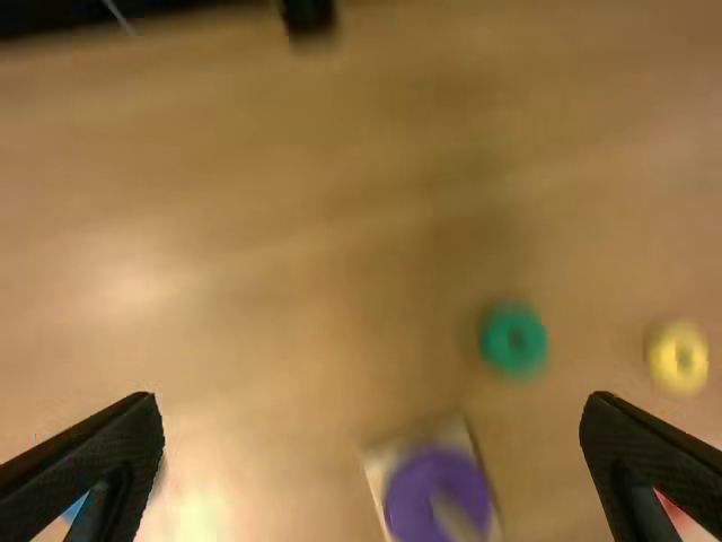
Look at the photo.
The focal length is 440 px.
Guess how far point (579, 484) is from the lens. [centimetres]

35.3 centimetres

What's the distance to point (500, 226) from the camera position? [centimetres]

39.1 centimetres

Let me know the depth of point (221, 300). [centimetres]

35.2 centimetres

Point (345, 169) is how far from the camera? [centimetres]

38.5 centimetres

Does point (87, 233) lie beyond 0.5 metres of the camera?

No

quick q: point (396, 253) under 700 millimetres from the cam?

Yes

